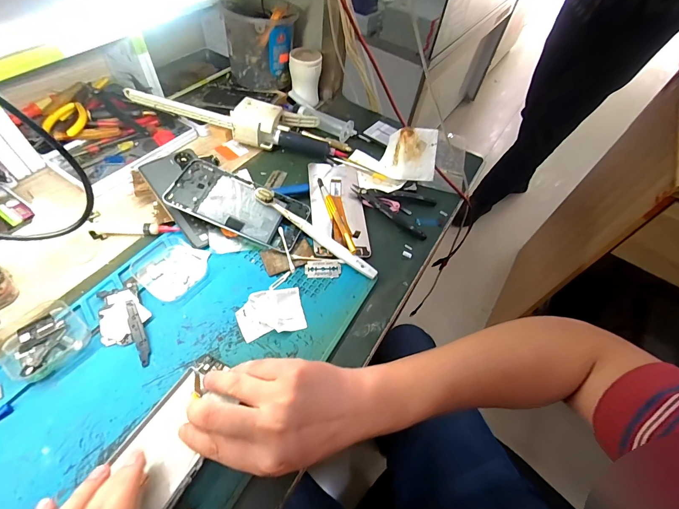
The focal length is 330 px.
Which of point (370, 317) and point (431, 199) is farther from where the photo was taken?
point (431, 199)

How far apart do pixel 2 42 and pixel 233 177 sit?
0.879 ft

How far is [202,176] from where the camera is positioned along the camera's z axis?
1.404 ft

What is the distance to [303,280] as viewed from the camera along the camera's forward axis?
15.28 inches

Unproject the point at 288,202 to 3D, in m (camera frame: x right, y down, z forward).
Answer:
(-0.068, -0.069, 0.438)

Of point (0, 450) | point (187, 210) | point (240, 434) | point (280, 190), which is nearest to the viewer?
point (240, 434)

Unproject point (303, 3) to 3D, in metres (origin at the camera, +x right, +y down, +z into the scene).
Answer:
(-0.061, -0.428, 0.560)

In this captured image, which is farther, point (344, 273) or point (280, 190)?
point (280, 190)

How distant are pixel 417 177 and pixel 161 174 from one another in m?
0.357

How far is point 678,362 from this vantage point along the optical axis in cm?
112.6

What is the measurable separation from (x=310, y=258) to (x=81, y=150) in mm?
375

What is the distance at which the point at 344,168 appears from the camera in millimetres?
496

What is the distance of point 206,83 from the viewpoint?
1.976 feet

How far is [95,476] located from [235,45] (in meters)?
0.588

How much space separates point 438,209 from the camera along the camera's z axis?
0.478 meters

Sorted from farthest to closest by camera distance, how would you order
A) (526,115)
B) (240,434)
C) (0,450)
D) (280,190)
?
(526,115) > (280,190) > (0,450) > (240,434)

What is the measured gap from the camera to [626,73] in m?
1.188

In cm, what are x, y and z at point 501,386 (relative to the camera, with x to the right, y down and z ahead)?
(14.3, 11.6, 29.0)

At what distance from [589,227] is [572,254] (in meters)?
0.147

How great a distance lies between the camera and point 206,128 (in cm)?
52.9

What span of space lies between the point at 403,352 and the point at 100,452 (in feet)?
1.649

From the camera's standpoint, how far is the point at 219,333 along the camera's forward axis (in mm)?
342

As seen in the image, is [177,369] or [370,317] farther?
[370,317]
